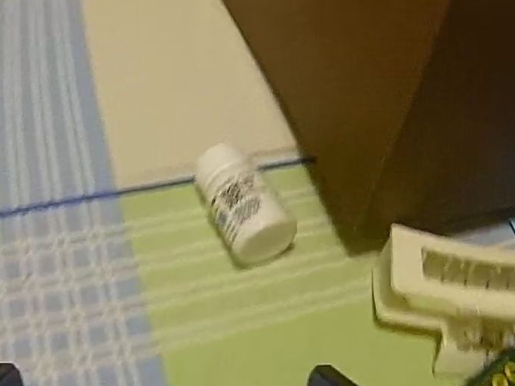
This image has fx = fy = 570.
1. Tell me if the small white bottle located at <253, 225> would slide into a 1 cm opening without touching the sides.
No
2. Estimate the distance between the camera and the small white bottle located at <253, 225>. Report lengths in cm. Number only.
20.6
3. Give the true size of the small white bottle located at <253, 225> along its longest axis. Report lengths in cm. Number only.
5.1
